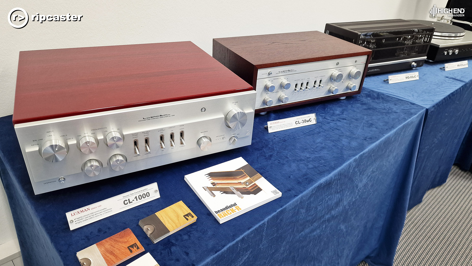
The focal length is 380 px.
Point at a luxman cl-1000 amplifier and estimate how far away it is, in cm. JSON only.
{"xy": [124, 109], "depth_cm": 61.1}
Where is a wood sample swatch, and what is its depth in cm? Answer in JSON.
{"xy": [167, 221], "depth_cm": 61.2}
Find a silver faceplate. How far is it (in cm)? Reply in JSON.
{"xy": [129, 132], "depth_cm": 62.8}
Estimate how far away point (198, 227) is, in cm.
61.1
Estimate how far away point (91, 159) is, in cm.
61.8
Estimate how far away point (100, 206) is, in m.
0.62
